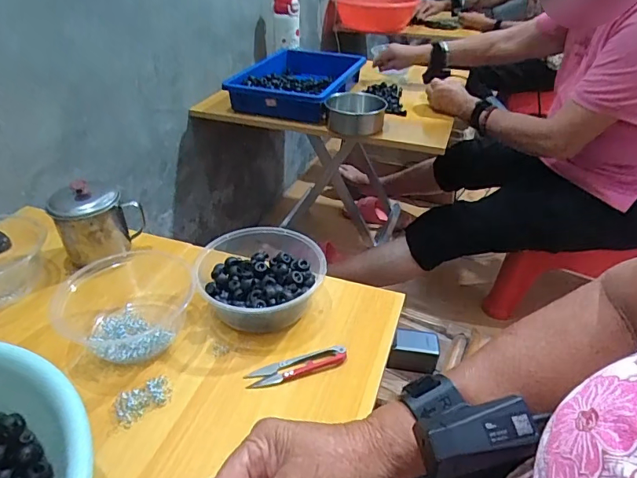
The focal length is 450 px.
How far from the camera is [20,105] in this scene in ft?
2.186

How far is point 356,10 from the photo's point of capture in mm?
1560

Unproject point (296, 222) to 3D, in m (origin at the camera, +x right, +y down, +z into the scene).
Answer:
(-0.070, -0.054, 1.443)

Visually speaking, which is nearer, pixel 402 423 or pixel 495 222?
pixel 402 423

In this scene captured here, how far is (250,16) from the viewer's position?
3.765 ft

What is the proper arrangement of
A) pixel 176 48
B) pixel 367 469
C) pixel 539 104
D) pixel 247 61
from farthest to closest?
pixel 539 104, pixel 247 61, pixel 176 48, pixel 367 469

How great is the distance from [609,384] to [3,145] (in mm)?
765

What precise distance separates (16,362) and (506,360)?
0.360m

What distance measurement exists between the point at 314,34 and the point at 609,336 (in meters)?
1.395

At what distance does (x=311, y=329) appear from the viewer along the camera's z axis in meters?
0.501

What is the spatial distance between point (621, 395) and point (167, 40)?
951 millimetres

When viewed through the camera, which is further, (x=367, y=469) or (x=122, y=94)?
(x=122, y=94)

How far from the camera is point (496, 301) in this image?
4.105ft

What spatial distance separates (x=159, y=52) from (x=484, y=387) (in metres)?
0.857

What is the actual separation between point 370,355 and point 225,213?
34.50 inches

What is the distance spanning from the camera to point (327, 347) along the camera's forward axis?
461mm

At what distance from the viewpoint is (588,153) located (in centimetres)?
87.1

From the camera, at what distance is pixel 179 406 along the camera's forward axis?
1.381 ft

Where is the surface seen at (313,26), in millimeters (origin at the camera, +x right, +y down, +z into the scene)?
(-18, -683, 1452)

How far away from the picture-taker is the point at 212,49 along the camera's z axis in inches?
41.35

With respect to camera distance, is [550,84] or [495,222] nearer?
[495,222]

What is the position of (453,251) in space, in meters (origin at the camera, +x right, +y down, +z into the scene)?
(0.318, 0.031, 1.065)

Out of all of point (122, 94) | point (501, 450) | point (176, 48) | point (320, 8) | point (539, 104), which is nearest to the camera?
point (501, 450)
